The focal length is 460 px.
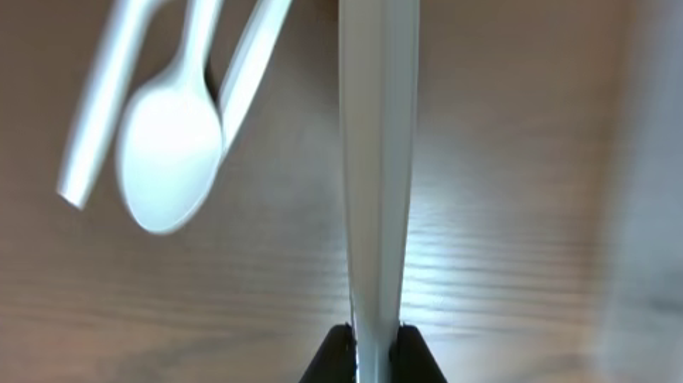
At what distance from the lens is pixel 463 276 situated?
0.220m

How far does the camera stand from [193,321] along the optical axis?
240mm

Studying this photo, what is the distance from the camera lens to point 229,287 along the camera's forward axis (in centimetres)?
22.9

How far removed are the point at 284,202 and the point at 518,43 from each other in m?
0.118

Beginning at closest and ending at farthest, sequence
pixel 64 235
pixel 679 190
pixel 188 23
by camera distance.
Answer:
pixel 188 23
pixel 679 190
pixel 64 235

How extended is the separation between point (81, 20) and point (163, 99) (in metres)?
0.041

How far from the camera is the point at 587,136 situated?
0.187 metres

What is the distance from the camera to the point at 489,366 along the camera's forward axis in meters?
0.245

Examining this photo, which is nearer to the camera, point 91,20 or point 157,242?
point 91,20

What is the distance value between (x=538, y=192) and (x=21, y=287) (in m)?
0.252

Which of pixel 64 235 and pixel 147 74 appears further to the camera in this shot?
pixel 64 235

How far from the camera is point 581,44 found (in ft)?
0.564

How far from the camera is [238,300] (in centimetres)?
23.3

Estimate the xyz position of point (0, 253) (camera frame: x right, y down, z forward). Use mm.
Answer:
(-162, 30, 227)

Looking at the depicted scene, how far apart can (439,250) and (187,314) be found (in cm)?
13.1

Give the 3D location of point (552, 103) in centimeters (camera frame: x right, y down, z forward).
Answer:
(8.6, -3.6, 18.2)

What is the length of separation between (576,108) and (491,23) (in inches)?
2.00

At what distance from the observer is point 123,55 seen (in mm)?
182

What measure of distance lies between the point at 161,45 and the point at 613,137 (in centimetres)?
18.7

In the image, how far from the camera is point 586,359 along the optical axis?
24.0 centimetres

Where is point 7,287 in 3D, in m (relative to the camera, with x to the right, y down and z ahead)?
(-0.165, 0.048, 0.235)

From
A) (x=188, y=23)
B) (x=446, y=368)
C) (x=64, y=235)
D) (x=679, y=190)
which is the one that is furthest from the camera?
(x=446, y=368)

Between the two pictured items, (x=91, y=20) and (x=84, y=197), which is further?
(x=84, y=197)
